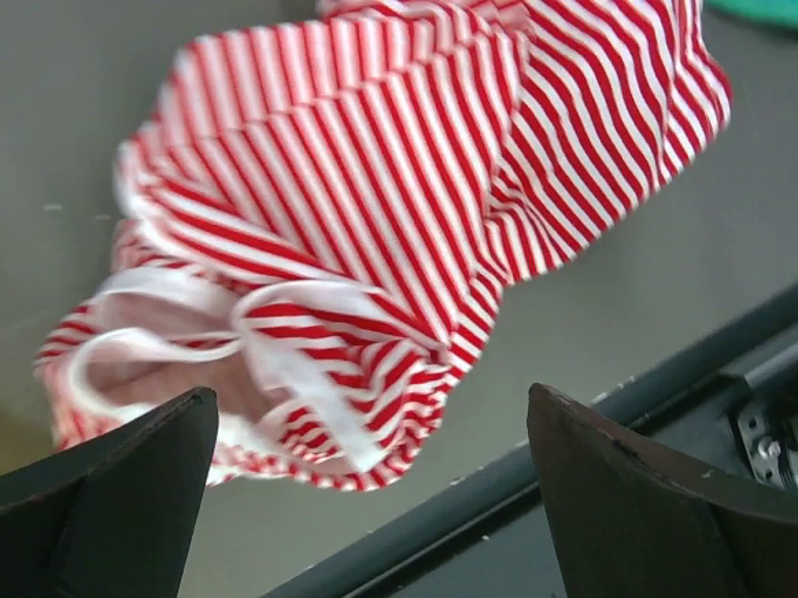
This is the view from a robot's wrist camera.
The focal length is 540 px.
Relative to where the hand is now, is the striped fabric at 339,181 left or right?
Easy: left.
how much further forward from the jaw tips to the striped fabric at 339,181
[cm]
Around 9.5 centimeters forward.
